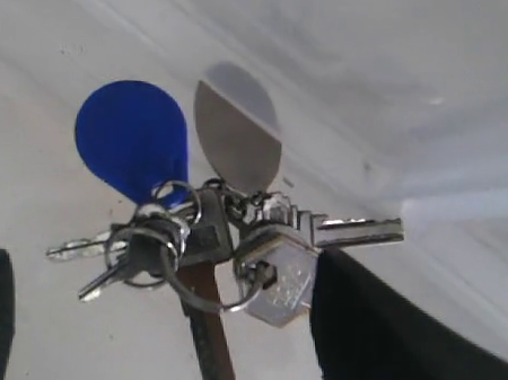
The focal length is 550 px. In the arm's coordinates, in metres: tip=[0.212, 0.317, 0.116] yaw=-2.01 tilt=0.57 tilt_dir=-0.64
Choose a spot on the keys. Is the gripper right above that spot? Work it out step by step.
Keys: pixel (198, 230)
Where the gripper would land: (157, 278)
Offset right in the image ≈ 0.013 m
Offset up in the image ≈ 0.013 m
Image right, in the arm's axes = (cos(yaw), sin(yaw)) = (cos(-2.01), sin(-2.01)) = (-0.425, -0.905)
Image up, in the arm's axes = (-sin(yaw), cos(yaw)) = (0.905, -0.425)
Move = offset right * image right + offset up * image up = 0.013 * (-0.425, -0.905) + 0.013 * (0.905, -0.425) = (0.006, -0.017) m
New position = tip + move = (0.212, 0.317) + (0.006, -0.017) = (0.218, 0.300) m
Length of the move = sqrt(0.006^2 + (-0.017)^2) = 0.018 m
Lined up (within 0.02 m)? 0.018 < 0.02, so yes
